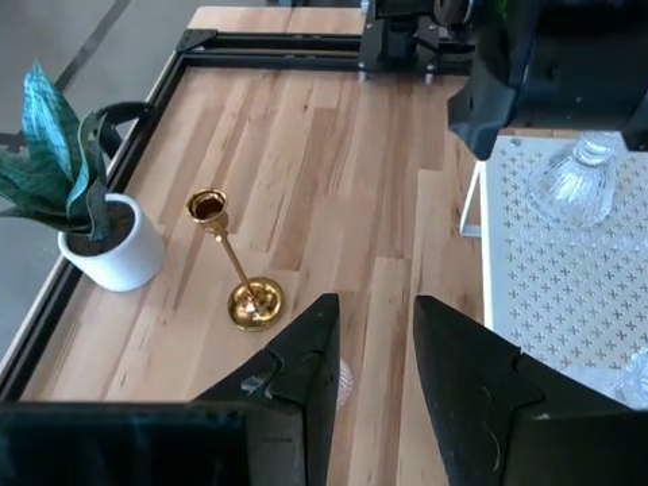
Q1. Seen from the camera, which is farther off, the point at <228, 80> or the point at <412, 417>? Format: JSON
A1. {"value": "point at <228, 80>"}

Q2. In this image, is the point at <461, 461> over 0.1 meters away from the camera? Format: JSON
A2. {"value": false}

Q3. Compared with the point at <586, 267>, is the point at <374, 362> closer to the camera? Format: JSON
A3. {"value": false}

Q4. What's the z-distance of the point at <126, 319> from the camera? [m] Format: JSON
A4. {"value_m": 0.523}

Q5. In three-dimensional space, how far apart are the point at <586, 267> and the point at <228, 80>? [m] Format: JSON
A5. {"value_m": 0.639}

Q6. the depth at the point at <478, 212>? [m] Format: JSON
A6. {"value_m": 0.560}

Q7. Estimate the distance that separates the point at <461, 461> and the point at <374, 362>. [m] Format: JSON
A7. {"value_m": 0.404}

